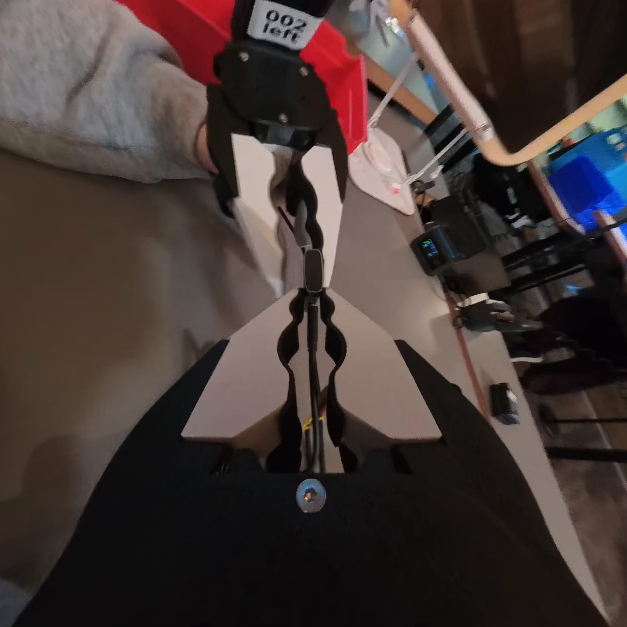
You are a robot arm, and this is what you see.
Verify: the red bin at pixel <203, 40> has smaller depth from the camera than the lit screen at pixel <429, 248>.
yep
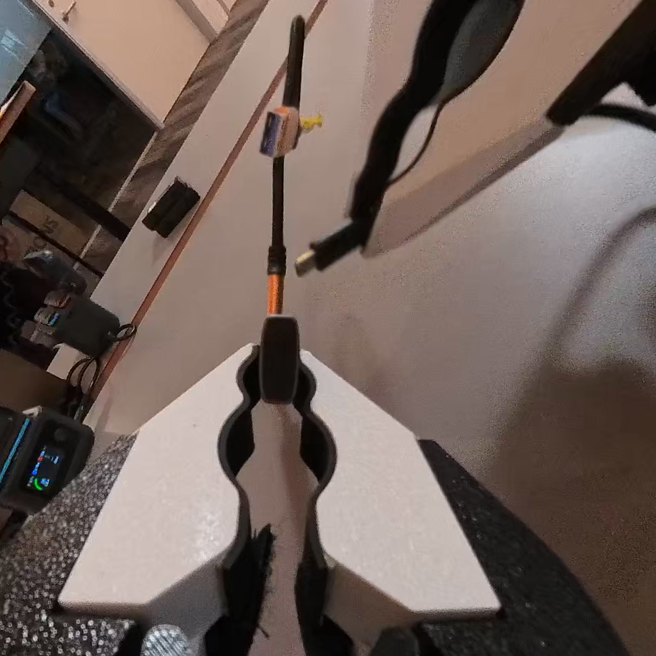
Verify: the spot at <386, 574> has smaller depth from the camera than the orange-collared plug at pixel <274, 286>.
yep
